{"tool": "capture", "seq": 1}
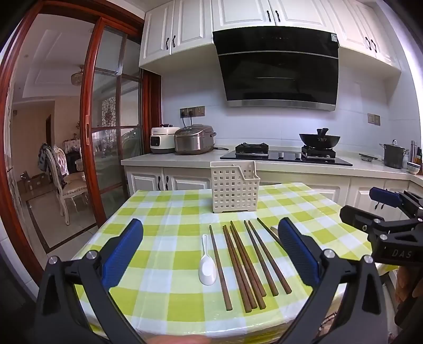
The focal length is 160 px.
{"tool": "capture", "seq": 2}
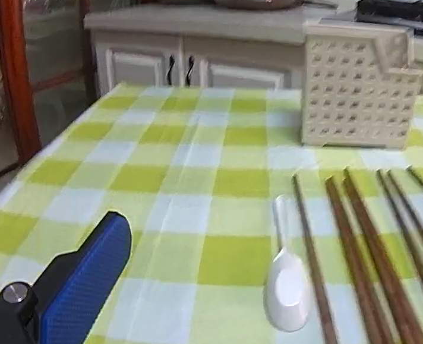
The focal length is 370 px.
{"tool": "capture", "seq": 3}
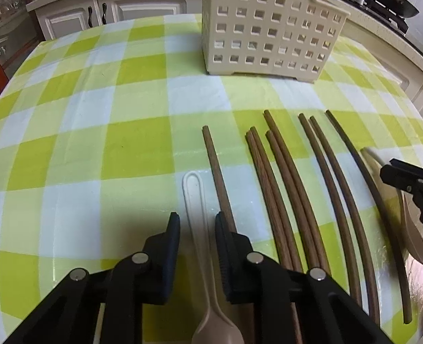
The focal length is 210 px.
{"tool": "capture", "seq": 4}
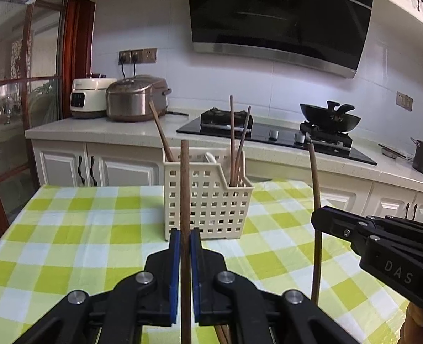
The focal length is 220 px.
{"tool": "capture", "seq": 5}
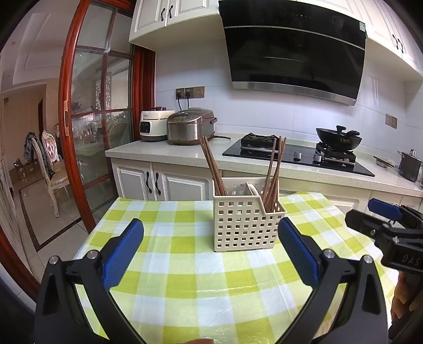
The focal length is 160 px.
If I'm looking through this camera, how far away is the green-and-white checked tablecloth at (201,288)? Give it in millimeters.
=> 244
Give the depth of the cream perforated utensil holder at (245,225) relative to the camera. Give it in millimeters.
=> 307
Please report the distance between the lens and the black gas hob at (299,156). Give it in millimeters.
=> 649
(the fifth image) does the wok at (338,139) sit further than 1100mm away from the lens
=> nope
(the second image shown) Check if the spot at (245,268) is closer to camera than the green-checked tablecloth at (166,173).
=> yep
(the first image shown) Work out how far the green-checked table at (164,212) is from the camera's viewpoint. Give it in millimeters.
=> 512
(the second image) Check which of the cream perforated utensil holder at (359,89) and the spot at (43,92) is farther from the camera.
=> spot at (43,92)
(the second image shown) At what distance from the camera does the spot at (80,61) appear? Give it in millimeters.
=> 1347
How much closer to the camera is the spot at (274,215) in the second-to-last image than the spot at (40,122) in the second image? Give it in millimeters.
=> 754
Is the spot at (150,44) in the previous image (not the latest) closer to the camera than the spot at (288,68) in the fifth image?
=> nope
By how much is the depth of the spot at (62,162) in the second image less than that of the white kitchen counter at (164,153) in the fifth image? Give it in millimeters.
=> 342
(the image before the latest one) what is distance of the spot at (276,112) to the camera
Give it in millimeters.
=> 1182
